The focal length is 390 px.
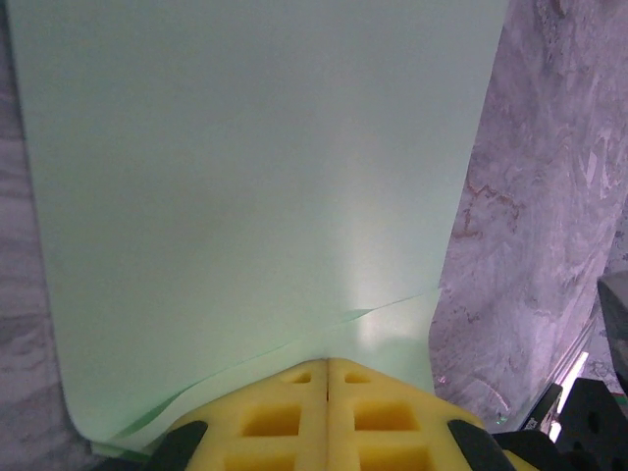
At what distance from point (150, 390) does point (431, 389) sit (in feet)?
0.39

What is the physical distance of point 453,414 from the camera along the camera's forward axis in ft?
0.21

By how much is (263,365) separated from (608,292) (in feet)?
0.28

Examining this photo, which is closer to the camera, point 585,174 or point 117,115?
point 117,115

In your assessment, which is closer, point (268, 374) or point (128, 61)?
point (128, 61)

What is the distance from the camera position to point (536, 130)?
0.520ft

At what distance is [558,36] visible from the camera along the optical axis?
0.492 ft

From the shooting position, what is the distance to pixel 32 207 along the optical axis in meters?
0.04

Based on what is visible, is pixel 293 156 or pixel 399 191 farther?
pixel 399 191

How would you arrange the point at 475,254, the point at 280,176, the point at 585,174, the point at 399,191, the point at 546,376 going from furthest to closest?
the point at 546,376
the point at 585,174
the point at 475,254
the point at 399,191
the point at 280,176

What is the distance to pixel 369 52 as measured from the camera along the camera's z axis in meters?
0.08

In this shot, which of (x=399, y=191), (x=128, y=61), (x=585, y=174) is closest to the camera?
(x=128, y=61)

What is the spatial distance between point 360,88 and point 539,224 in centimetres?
16.3

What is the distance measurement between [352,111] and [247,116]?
2.5 cm

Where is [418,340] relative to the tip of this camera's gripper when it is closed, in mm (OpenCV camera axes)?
(32, 0, 35)

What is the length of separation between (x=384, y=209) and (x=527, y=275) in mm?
153

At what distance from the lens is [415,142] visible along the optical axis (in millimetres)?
97

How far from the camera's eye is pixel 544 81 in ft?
0.49

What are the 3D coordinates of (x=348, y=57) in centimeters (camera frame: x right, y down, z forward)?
(0.6, -3.4, 7.3)

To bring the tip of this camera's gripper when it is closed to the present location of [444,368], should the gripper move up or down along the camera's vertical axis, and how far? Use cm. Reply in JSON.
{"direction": "down", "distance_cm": 1.9}

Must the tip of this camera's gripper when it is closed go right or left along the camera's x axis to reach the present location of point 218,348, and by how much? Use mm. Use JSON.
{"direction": "left", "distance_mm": 19}

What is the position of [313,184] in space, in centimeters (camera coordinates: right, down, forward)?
(-0.1, -1.0, 7.5)

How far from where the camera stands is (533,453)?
11.9 cm

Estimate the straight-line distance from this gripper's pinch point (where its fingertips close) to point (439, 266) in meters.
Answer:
0.06

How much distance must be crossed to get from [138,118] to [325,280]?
0.05 m

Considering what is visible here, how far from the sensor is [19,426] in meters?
0.05

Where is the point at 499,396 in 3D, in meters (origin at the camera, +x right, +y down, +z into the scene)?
(0.113, 0.100, 0.238)
